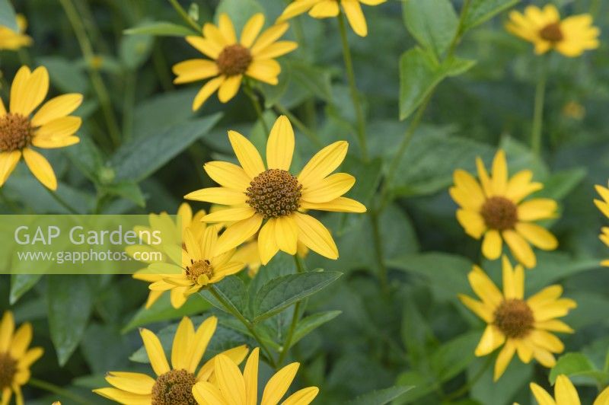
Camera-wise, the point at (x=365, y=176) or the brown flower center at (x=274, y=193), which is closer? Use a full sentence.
Between the point at (x=365, y=176) and the brown flower center at (x=274, y=193), the lens is nearest to the brown flower center at (x=274, y=193).

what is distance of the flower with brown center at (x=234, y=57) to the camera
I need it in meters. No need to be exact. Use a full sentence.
From where the picture was taken, the flower with brown center at (x=234, y=57) is about 0.48 m away.

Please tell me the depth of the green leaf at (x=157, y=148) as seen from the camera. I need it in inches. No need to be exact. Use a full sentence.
Relative to the camera, the green leaf at (x=157, y=148) sits at a depth of 19 in.

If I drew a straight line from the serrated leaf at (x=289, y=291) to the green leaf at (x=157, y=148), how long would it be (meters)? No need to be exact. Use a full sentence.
From the serrated leaf at (x=289, y=291) to the green leaf at (x=157, y=148) it is 0.14 m.

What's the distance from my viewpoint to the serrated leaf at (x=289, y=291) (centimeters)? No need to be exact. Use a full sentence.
The estimated depth of the serrated leaf at (x=289, y=291) from the camera is 38 cm.

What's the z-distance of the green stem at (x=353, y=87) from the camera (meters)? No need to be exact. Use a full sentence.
The green stem at (x=353, y=87) is at a depth of 0.48 m.

